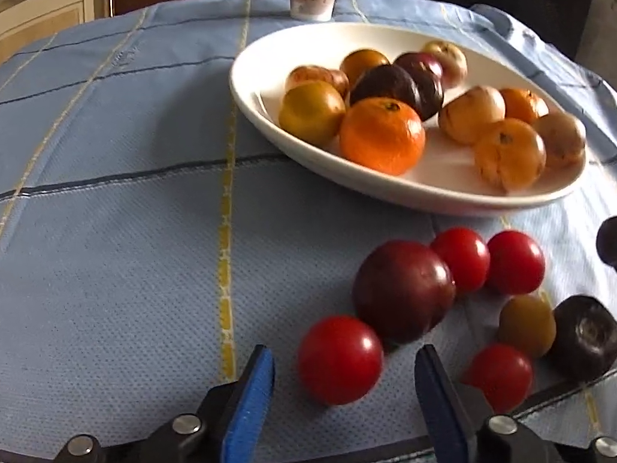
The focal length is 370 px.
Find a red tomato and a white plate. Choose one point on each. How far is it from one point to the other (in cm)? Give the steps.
Red tomato: pixel (340, 354), depth ≈ 11.6 cm
White plate: pixel (433, 192), depth ≈ 15.1 cm
Offset in the image plane ≈ 7.1 cm
Depth offset = 15.1 - 11.6 = 3.5 cm
Distance = √(offset in the image plane² + depth offset²) = √(7.1² + 3.5²) = 7.9 cm
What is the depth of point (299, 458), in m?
0.117
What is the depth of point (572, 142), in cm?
18.6
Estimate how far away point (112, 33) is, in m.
0.349
